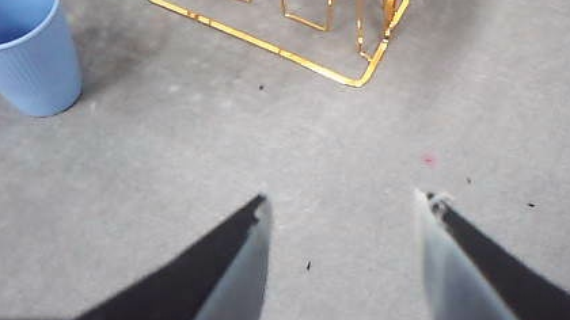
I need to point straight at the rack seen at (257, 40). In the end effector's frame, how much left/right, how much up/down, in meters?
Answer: It's 0.089 meters to the left and 0.086 meters down in the gripper's frame.
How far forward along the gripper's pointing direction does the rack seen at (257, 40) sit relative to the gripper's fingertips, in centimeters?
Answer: 42.5 centimeters or so.
